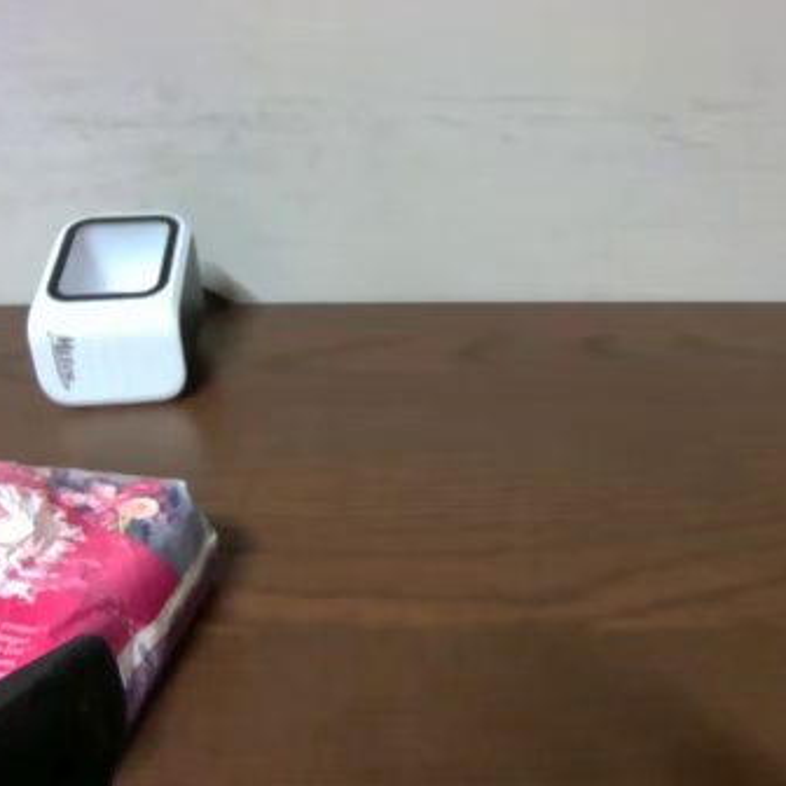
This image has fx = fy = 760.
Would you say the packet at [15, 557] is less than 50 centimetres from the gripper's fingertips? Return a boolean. True
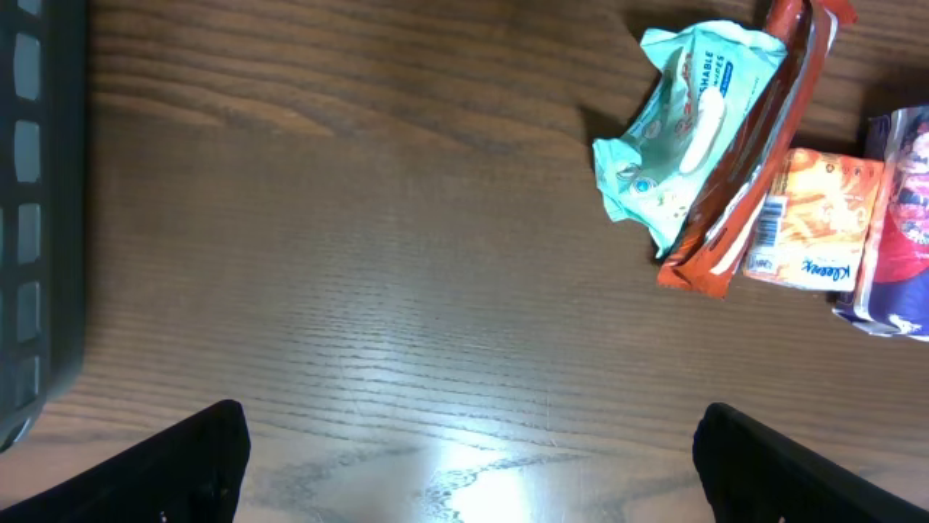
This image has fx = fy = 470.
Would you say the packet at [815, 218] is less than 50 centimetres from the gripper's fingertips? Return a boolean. True
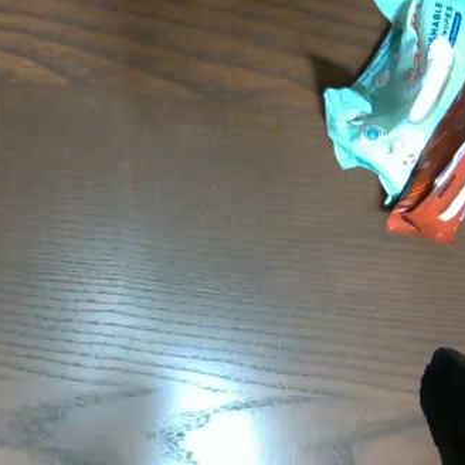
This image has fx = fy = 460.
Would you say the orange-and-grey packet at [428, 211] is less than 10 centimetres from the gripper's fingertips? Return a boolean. False
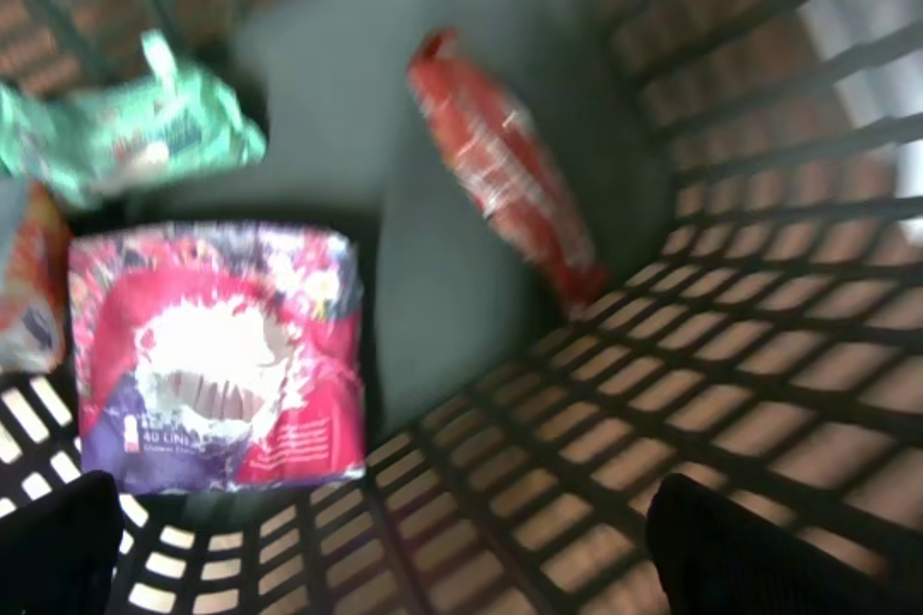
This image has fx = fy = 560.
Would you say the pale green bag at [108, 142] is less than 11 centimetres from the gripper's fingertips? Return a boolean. False
